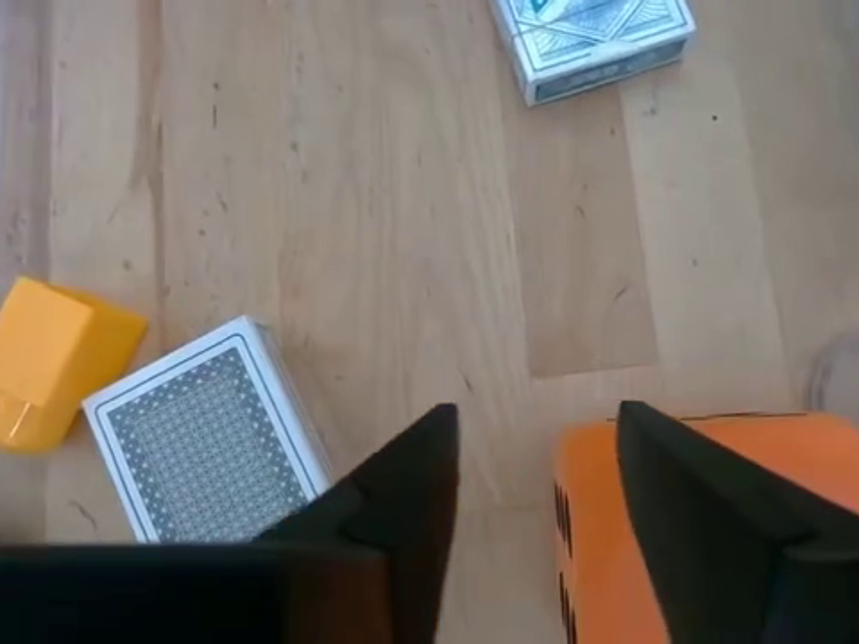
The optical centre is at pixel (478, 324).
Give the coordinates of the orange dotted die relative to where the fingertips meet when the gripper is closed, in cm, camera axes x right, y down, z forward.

(1.9, 2.9, 1.5)

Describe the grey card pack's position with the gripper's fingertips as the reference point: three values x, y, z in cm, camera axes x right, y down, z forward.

(-10.6, 2.0, 8.7)

